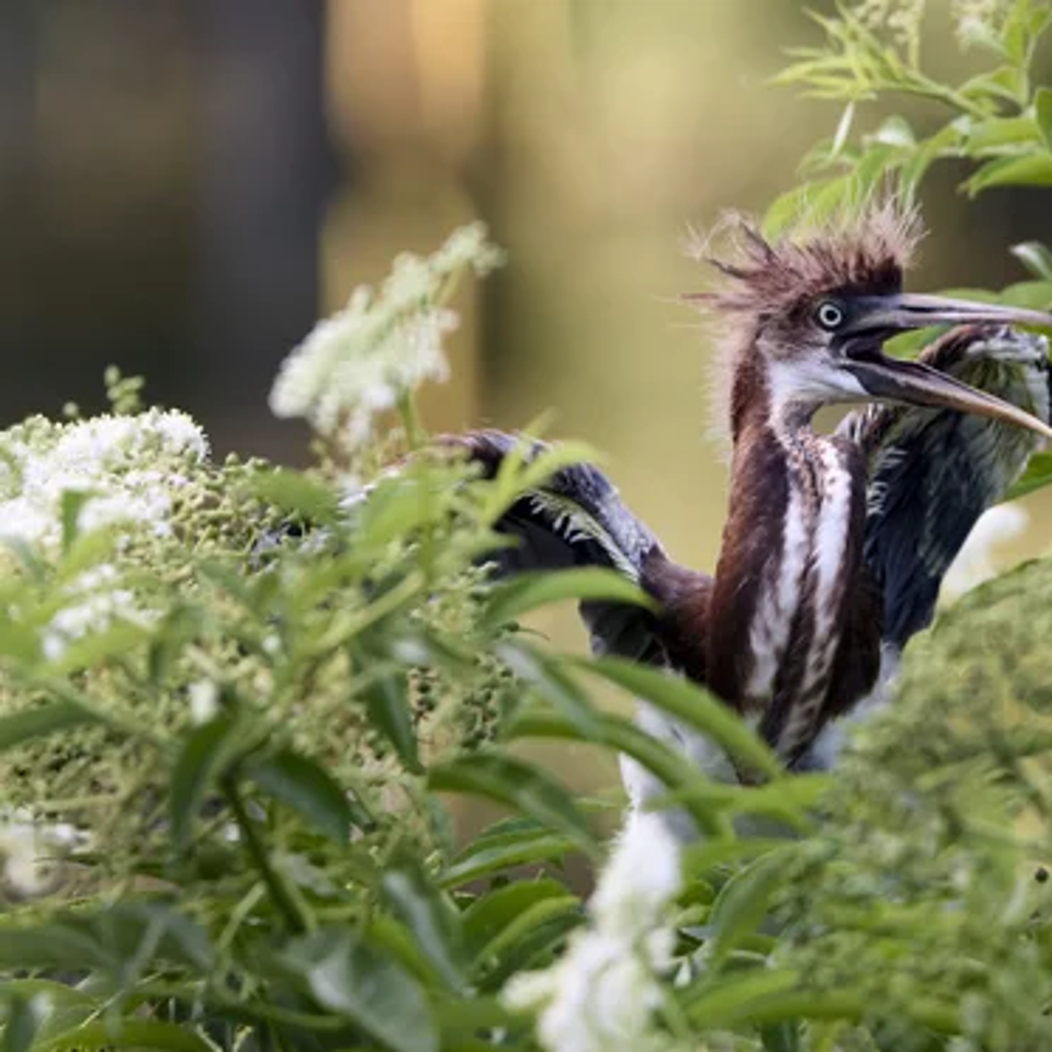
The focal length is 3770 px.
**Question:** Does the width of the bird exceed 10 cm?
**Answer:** yes

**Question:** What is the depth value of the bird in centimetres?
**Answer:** 148

